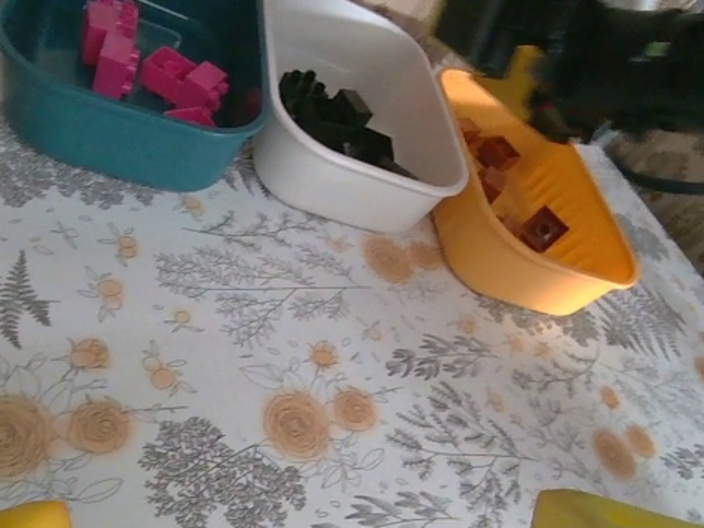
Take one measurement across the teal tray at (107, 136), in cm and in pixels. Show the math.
True size ~ 16.9 cm
Edge pixels: (3, 70), (264, 70)
Size in the image = 264 - 3 = 261 px
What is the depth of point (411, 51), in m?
0.544
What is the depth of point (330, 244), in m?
0.429
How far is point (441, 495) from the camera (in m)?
0.341
